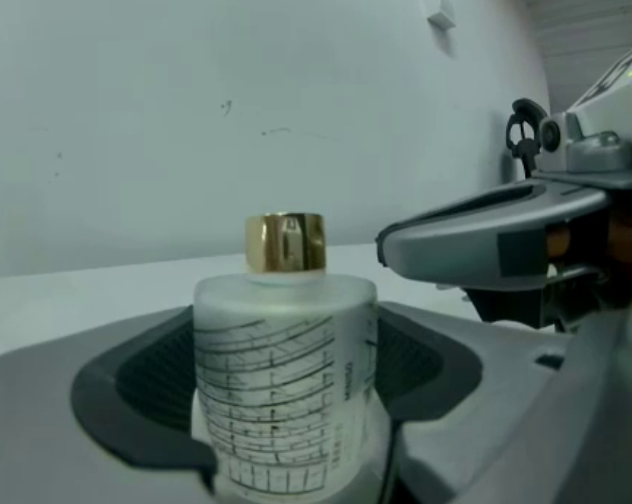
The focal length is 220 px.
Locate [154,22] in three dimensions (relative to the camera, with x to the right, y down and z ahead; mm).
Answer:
(-208, -294, 141)

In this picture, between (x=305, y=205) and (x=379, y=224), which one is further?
(x=379, y=224)

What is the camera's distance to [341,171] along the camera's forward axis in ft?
1.12

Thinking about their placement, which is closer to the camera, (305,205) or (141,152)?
(141,152)

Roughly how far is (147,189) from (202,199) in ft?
0.24

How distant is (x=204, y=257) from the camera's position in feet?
0.92

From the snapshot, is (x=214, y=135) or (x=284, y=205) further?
(x=284, y=205)

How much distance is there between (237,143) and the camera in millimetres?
256

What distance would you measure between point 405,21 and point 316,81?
315 millimetres

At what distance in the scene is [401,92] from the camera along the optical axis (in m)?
0.35

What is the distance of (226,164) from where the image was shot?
25.7 centimetres

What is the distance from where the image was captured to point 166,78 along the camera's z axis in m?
0.18

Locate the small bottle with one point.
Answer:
(286, 393)

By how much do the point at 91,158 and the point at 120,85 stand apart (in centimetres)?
10.2

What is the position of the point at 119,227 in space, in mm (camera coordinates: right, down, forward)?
(-247, -20, 215)

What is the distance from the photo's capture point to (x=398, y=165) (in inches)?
15.63

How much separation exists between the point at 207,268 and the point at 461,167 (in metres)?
0.62

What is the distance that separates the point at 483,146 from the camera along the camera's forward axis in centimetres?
55.5
